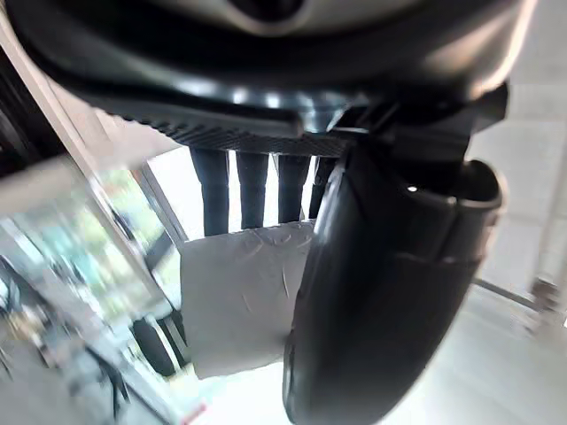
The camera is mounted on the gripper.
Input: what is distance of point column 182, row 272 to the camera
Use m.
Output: 0.105 m
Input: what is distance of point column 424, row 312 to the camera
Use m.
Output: 0.055 m
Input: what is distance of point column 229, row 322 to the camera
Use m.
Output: 0.099 m
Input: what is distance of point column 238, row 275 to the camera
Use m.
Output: 0.104 m
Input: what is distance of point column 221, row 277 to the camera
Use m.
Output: 0.103 m
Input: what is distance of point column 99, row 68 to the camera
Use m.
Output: 0.046 m
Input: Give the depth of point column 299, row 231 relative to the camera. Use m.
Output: 0.113 m
